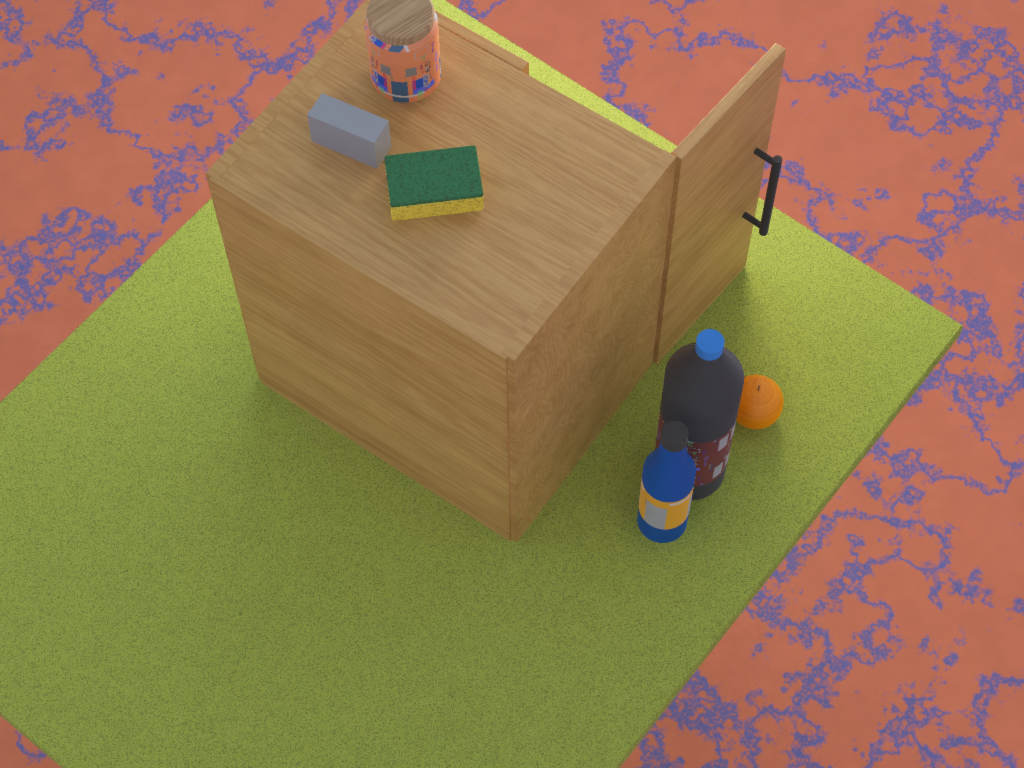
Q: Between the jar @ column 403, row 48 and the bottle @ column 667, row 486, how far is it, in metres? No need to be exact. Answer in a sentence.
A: From the bottle @ column 667, row 486 to the jar @ column 403, row 48 it is 0.6 m.
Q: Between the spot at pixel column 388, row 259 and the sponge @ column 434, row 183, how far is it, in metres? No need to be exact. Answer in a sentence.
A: From the sponge @ column 434, row 183 to the spot at pixel column 388, row 259 it is 0.1 m.
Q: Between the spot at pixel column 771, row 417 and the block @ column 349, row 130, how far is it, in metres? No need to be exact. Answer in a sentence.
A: From the block @ column 349, row 130 to the spot at pixel column 771, row 417 it is 0.7 m.
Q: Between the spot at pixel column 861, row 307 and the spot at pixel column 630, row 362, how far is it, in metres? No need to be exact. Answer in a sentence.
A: From the spot at pixel column 630, row 362 to the spot at pixel column 861, row 307 it is 0.3 m.
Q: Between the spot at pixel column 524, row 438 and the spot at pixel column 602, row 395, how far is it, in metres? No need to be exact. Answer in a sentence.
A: From the spot at pixel column 602, row 395 to the spot at pixel column 524, row 438 it is 0.2 m.
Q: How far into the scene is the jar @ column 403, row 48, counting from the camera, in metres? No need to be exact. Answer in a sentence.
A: In this image, the depth of the jar @ column 403, row 48 is roughly 2.0 m.
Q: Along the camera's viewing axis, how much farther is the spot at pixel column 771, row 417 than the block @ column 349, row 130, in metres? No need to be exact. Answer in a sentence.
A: Relative to the camera, the spot at pixel column 771, row 417 is deeper than the block @ column 349, row 130 by 0.3 m.
